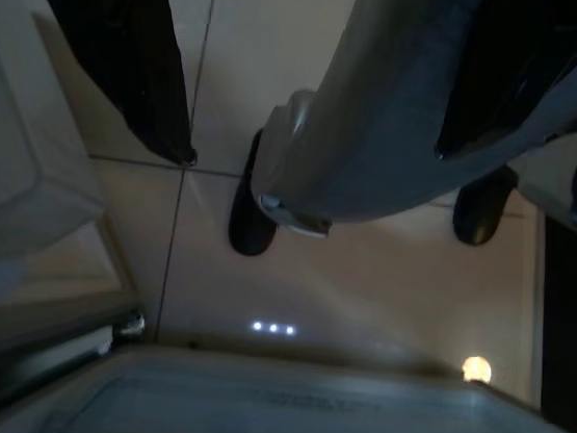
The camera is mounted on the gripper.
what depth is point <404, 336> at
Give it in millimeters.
601 mm.
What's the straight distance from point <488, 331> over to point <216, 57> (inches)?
23 in.
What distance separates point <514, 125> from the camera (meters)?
0.09 m.
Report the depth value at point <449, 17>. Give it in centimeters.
9 cm.
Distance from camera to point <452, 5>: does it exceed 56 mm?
Yes.
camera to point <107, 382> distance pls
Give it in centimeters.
42 cm.
